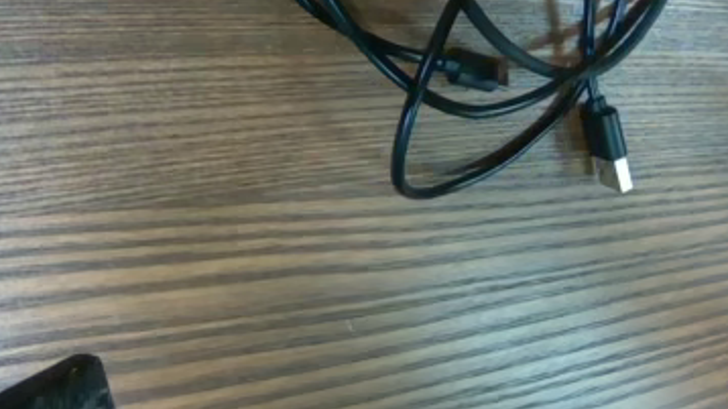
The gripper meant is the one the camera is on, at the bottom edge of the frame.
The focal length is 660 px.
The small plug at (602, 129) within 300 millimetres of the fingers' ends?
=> yes
